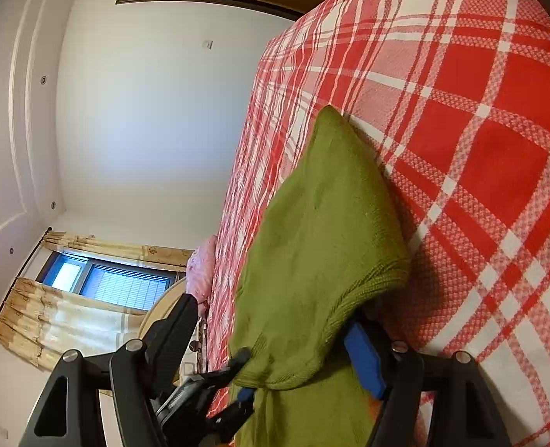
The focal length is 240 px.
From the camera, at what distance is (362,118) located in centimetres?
15.4

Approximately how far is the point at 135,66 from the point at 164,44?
341 millimetres

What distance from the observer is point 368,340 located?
0.261 ft

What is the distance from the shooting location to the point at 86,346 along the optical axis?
4.055ft

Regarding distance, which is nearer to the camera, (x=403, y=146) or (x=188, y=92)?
(x=403, y=146)

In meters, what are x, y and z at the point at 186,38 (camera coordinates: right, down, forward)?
(-0.768, -1.686, 1.557)

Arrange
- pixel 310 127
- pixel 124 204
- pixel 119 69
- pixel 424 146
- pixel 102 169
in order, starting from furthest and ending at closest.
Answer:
1. pixel 124 204
2. pixel 102 169
3. pixel 119 69
4. pixel 310 127
5. pixel 424 146

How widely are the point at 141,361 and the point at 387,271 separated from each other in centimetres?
10.1

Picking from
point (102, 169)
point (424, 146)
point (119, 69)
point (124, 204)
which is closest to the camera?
point (424, 146)

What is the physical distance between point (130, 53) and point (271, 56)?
6.336 feet

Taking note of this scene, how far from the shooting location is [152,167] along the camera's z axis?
218.5cm

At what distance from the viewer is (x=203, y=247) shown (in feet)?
5.86

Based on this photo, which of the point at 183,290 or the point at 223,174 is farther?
the point at 223,174

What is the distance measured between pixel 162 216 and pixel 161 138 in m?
0.90

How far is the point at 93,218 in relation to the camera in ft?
7.71

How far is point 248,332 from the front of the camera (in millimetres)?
360

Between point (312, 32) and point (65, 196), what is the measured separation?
10.701ft

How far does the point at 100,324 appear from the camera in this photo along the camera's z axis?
143.1 cm

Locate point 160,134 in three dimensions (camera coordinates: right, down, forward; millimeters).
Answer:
(-1109, -882, 2027)

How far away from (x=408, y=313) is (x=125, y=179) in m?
2.75

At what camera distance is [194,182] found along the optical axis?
235.4cm

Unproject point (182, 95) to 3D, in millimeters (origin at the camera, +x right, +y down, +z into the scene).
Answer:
(-839, -1201, 1867)

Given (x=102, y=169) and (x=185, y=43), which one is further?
(x=102, y=169)
